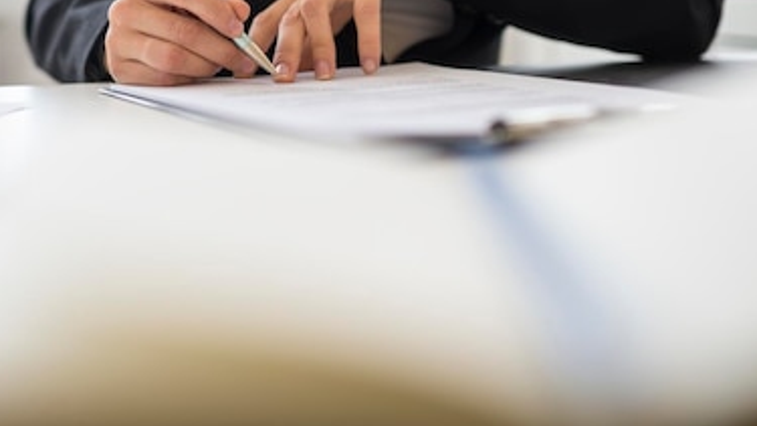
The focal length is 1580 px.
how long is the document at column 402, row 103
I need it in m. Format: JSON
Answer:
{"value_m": 0.286}
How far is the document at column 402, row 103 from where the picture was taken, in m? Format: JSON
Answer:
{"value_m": 0.779}
